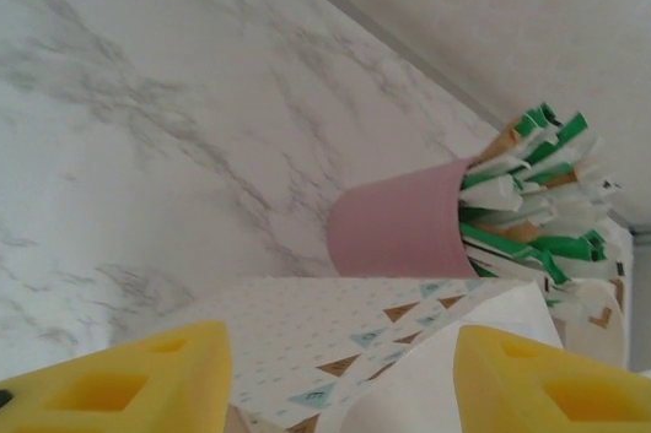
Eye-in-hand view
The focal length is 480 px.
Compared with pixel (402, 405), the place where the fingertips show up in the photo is higher.
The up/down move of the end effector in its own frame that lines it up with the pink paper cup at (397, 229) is 5.5 in down.
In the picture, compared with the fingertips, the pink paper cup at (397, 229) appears higher.
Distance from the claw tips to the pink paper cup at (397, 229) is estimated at 11.7 in.
